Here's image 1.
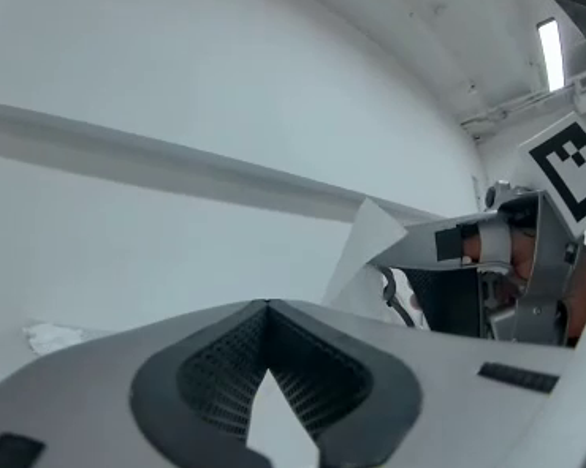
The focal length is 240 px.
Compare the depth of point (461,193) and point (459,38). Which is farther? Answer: Point (461,193)
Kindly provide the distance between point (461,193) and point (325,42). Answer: About 2.30 metres
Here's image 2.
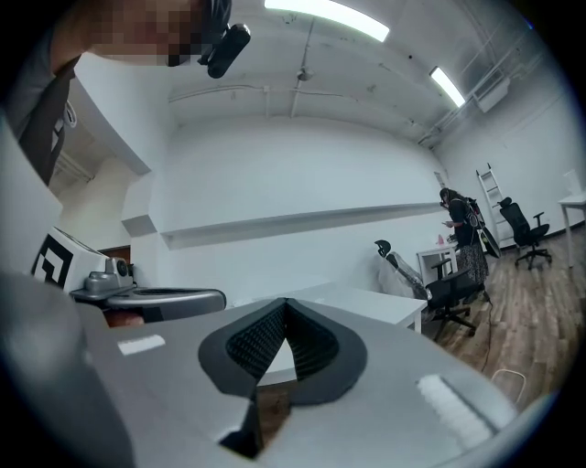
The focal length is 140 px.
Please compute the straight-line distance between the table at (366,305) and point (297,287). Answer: About 0.78 metres
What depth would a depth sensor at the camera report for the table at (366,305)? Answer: About 0.60 metres
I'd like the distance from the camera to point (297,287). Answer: About 1.28 metres
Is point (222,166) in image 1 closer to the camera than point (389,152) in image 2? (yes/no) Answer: Yes
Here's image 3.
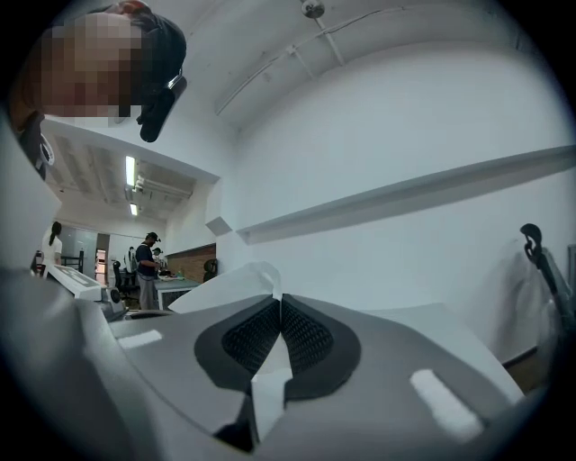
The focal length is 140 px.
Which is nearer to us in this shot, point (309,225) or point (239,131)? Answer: Point (309,225)
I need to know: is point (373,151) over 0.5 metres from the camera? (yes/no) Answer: Yes
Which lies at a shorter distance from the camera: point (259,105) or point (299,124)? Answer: Point (299,124)
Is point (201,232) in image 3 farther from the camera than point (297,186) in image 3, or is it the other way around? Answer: Point (201,232) in image 3
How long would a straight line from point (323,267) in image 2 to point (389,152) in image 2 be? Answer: About 2.26 metres
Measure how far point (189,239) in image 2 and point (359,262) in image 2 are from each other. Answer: About 1.84 metres
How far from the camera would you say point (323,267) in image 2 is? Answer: About 1.37 metres
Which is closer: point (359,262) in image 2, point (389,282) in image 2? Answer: Point (389,282) in image 2
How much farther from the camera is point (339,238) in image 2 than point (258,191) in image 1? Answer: 0.34 metres
